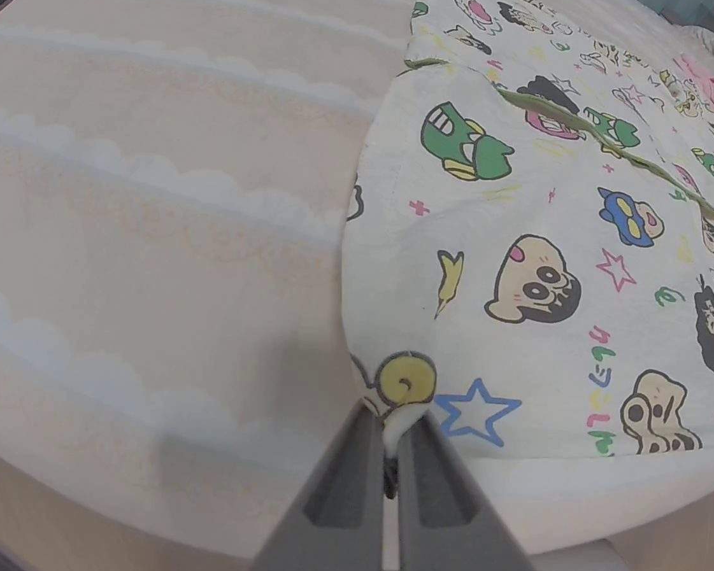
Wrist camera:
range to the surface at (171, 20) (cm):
15.7
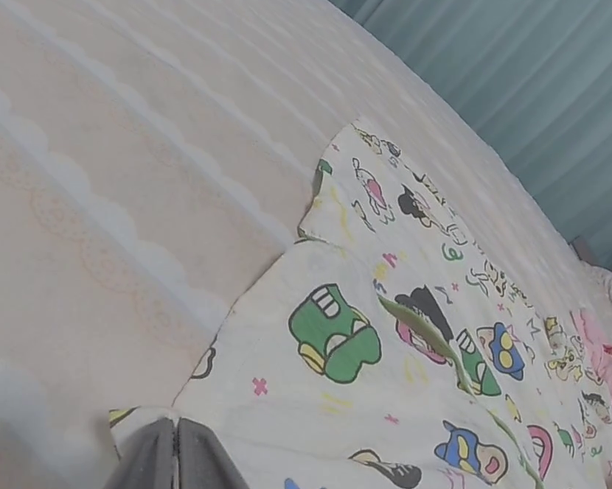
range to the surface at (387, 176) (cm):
36.5
